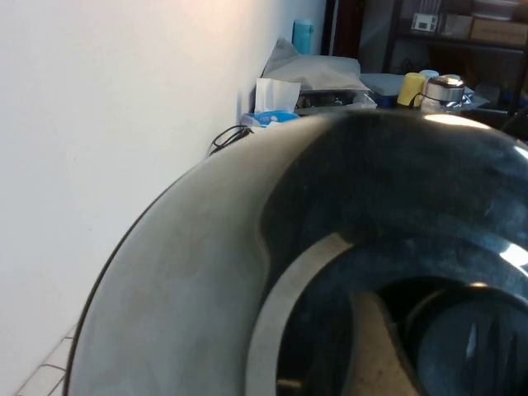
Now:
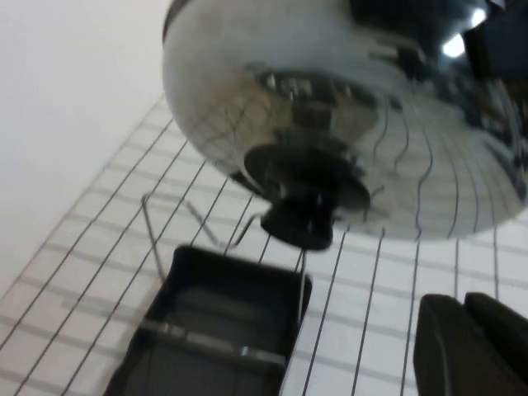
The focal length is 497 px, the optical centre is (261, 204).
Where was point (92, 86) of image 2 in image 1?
[58, 256]
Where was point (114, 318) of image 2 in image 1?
out of view
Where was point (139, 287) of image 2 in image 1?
out of view
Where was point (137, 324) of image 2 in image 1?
out of view
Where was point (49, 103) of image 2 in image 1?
[13, 273]
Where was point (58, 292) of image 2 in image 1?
out of view
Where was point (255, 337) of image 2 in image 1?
out of view
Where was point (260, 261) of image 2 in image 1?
out of view
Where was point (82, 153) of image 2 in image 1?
[36, 322]
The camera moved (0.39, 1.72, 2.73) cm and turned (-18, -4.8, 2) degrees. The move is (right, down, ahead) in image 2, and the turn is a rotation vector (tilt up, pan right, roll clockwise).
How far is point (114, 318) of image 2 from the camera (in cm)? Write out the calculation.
Same point in image 1: out of view, so can't triangulate
Depth by eye ≈ 52.7 cm
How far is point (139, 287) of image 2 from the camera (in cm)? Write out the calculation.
Same point in image 1: out of view, so can't triangulate
Depth by eye ≈ 55.4 cm
